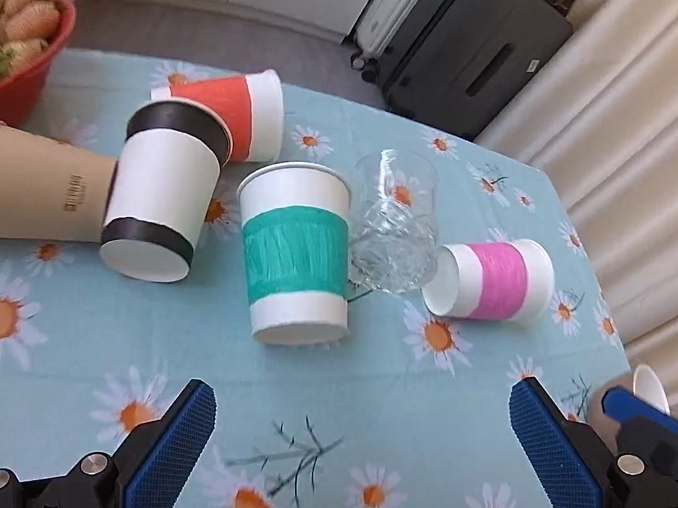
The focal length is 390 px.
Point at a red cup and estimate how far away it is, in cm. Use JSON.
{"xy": [249, 103], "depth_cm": 23.9}
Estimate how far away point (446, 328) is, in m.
0.311
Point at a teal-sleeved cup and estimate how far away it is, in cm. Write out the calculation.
Pixel: (295, 206)
Endpoints: (244, 258), (347, 248)
Apparent size = √((347 − 244)² + (258 − 248)²) = 103 px
Physical size ≈ 5.8 cm
Depth = focal length × physical size / apparent size = 390 × 5.8 / 103 = 22.0 cm
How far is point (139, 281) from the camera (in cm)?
21.0
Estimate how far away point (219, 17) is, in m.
1.136
